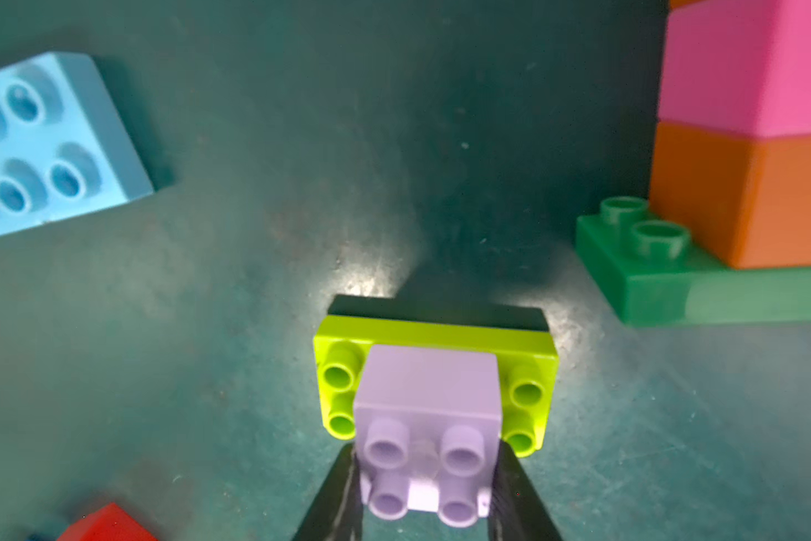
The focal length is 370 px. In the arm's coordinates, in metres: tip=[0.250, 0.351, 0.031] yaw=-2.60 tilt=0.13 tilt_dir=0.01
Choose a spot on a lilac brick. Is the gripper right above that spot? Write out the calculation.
Lilac brick: at (427, 414)
Spot straight below the gripper: (417, 469)
Error right in the picture ≈ 0.003 m
Error up in the picture ≈ 0.024 m
Picture right, in the arm's axes = (cos(yaw), sin(yaw)) = (cos(-2.60), sin(-2.60)) = (-0.857, -0.516)
Picture up, in the arm's axes = (-sin(yaw), cos(yaw)) = (0.516, -0.857)
Move = error right * picture right + error up * picture up = 0.003 * (-0.857, -0.516) + 0.024 * (0.516, -0.857) = (0.010, -0.022) m
Goal = tip + move = (0.250, 0.351) + (0.010, -0.022) = (0.260, 0.329) m
Length of the move = sqrt(0.010^2 + (-0.022)^2) = 0.024 m
Lined up (within 0.02 m)? 0.024 >= 0.02, so no
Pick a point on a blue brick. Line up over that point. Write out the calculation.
Blue brick: at (10, 153)
Spot straight below the gripper: (417, 469)
Error right in the picture ≈ -0.095 m
Error up in the picture ≈ 0.070 m
Picture right, in the arm's axes = (cos(yaw), sin(yaw)) = (cos(-2.60), sin(-2.60)) = (-0.857, -0.516)
Picture up, in the arm's axes = (-sin(yaw), cos(yaw)) = (0.516, -0.857)
Move = error right * picture right + error up * picture up = -0.095 * (-0.857, -0.516) + 0.070 * (0.516, -0.857) = (0.118, -0.011) m
Goal = tip + move = (0.250, 0.351) + (0.118, -0.011) = (0.368, 0.340) m
Length of the move = sqrt(0.118^2 + (-0.011)^2) = 0.119 m
Lined up before moving (within 0.02 m)? 0.119 >= 0.02, so no
